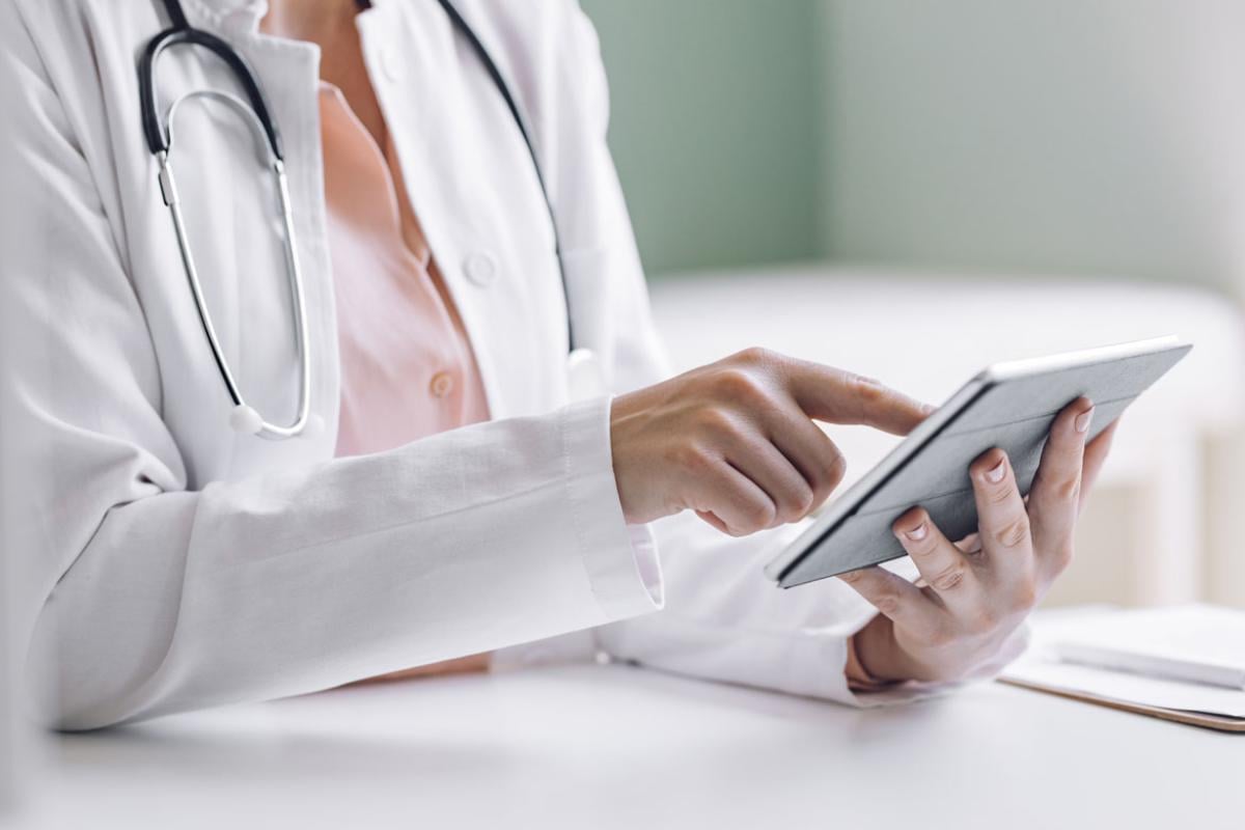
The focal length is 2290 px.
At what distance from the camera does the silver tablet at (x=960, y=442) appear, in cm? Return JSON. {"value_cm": 110.0}
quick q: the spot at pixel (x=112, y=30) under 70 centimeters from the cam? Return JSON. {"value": false}
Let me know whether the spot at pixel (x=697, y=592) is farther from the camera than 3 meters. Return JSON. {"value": false}
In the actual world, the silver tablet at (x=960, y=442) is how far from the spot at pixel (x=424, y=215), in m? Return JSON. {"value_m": 0.482}
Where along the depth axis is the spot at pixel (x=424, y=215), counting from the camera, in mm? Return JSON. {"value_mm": 1460}
